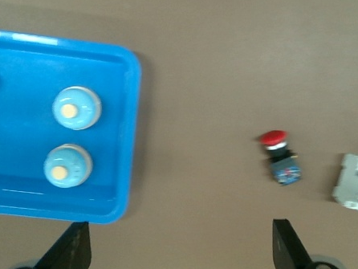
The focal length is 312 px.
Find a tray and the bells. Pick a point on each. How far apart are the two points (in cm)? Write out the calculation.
Tray: pixel (123, 128), depth ≈ 44.4 cm
Bells: pixel (77, 108), depth ≈ 42.1 cm
Offset in the image plane ≈ 6.4 cm
Depth offset = 44.4 − 42.1 = 2.3 cm
Distance = √(offset in the image plane² + depth offset²) = √(6.4² + 2.3²) = 6.8 cm
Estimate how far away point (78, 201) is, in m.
0.473
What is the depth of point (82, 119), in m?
0.426
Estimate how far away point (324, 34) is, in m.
0.467
